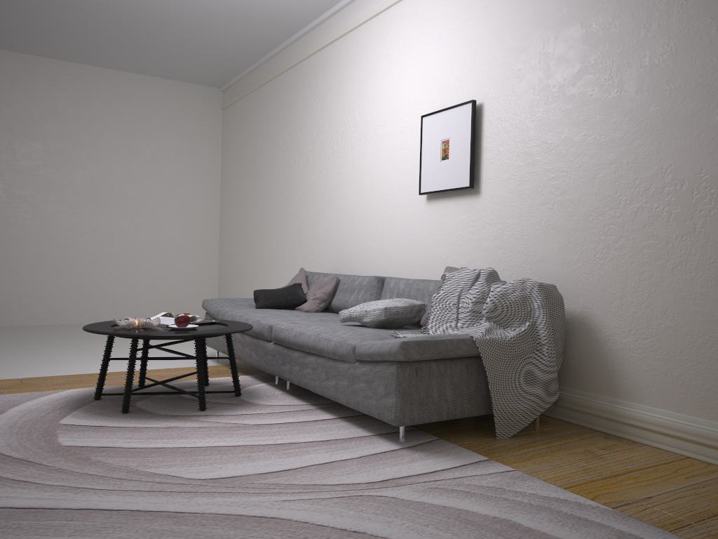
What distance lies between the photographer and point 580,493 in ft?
7.62

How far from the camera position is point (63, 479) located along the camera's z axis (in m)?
2.29

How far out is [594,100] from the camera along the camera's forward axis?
330 cm

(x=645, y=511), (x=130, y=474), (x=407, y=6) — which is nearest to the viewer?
(x=645, y=511)

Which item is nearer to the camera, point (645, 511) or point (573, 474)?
point (645, 511)

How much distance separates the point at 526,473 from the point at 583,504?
0.37 metres

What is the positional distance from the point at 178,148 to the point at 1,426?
592 centimetres

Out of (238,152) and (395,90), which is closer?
(395,90)

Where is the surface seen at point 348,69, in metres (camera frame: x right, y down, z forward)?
(-0.32, -1.80, 5.59)

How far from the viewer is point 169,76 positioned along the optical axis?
808 cm

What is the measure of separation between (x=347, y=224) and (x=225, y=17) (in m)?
2.46

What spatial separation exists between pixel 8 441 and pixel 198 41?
204 inches

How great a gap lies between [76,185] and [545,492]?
23.6ft

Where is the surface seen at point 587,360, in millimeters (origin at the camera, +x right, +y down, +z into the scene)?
(1088, 480, 3311)

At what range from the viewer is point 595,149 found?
10.8 feet

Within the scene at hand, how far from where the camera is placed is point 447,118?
14.0 feet

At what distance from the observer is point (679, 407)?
2.87 metres

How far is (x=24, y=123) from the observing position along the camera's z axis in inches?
290

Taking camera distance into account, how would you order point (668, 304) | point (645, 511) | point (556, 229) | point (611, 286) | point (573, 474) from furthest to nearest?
point (556, 229)
point (611, 286)
point (668, 304)
point (573, 474)
point (645, 511)

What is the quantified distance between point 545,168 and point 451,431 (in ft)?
5.20

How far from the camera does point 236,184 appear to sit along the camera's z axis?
8076mm

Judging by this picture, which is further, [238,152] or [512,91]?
[238,152]

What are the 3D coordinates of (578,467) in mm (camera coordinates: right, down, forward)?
(825, 832, 2628)
